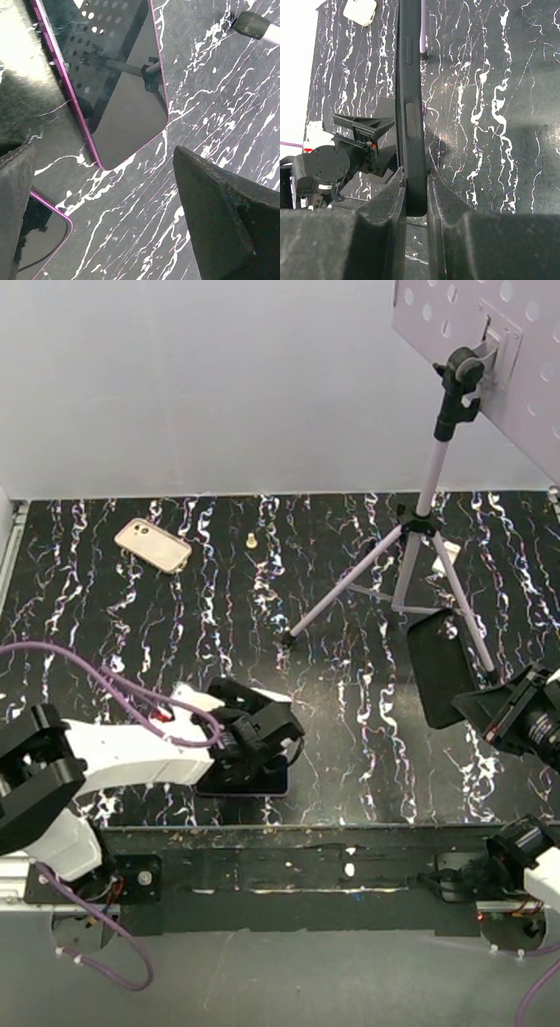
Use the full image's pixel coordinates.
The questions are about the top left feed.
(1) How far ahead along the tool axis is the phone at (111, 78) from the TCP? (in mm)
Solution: It's 49 millimeters.
